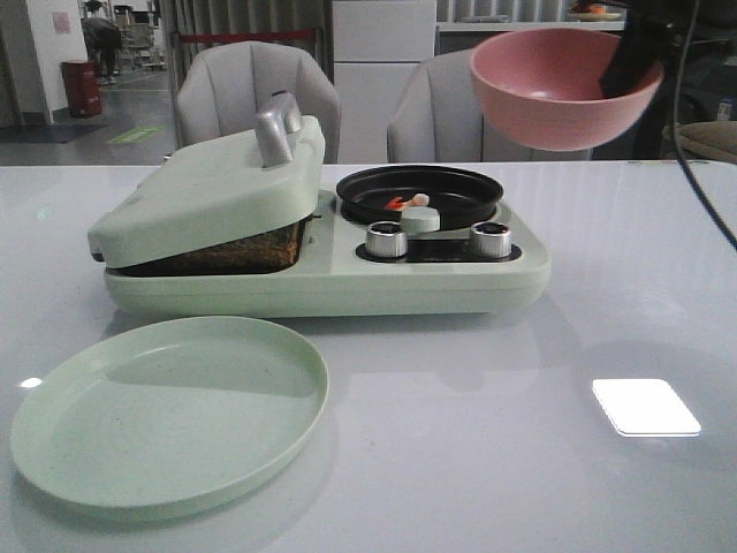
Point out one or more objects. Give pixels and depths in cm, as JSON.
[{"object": "green breakfast maker lid", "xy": [225, 194], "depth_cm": 40.6}, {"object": "green round plate", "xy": [167, 415], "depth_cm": 35.6}]
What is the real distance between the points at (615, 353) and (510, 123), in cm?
19.2
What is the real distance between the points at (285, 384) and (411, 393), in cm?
8.7
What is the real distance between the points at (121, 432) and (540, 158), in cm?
122.0
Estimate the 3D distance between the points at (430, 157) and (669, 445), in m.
1.119
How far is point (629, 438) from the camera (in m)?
0.345
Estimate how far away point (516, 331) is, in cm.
46.5
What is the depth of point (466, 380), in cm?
40.3
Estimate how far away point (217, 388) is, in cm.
38.1
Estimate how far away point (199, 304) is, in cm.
42.5
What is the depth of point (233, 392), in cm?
37.9
